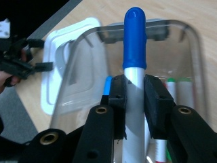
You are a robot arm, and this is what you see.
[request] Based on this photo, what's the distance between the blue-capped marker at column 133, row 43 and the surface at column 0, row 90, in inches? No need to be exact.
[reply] 16 in
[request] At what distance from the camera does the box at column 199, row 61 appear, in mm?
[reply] 143 mm
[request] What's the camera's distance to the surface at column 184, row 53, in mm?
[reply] 187 mm
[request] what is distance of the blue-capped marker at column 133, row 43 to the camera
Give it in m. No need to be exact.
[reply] 0.10 m
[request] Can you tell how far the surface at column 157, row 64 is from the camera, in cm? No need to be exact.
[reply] 29 cm
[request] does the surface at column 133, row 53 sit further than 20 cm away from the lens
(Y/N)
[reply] N
